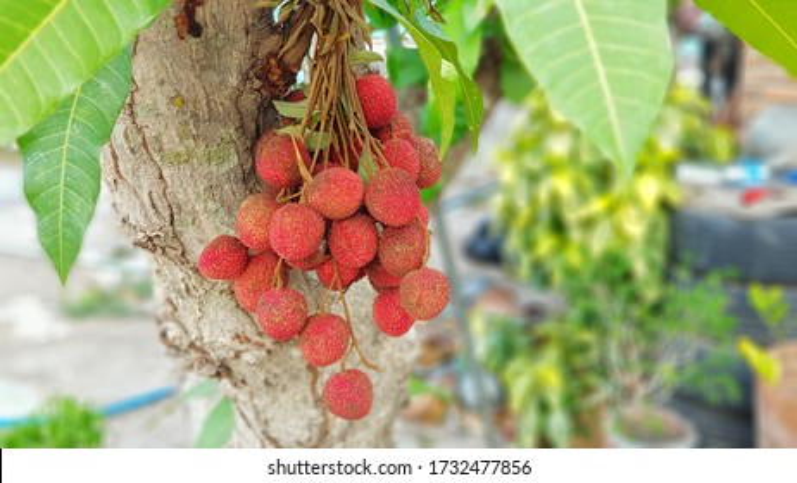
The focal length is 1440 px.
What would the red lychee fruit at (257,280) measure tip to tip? 0.036m
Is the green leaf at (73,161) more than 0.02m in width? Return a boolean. true
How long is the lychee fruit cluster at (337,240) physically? 0.195m
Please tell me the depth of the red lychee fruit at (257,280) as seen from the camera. 0.856m
